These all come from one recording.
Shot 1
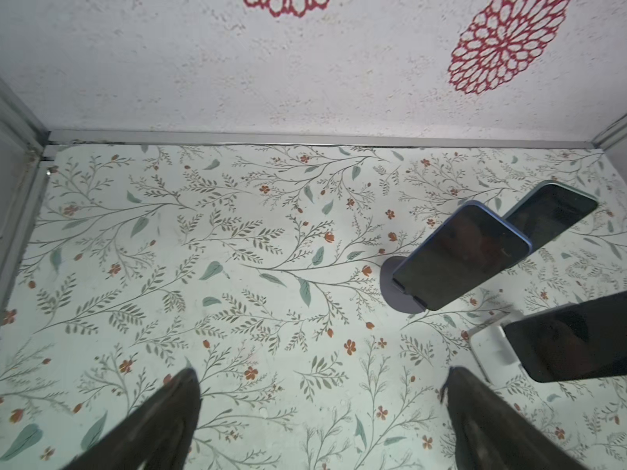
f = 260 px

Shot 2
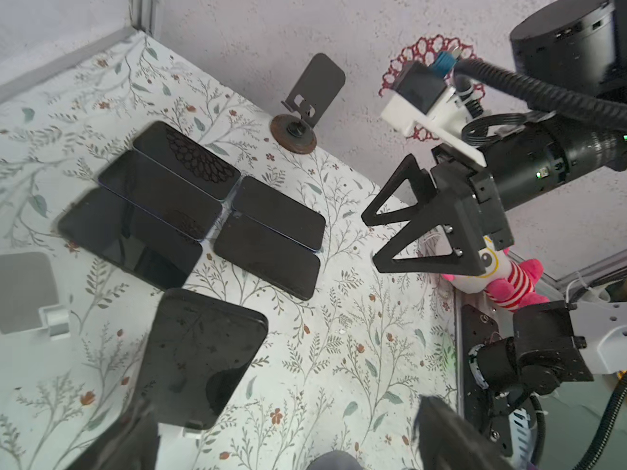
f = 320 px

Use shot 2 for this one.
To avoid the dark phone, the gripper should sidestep right.
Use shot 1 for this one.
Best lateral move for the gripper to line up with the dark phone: right.
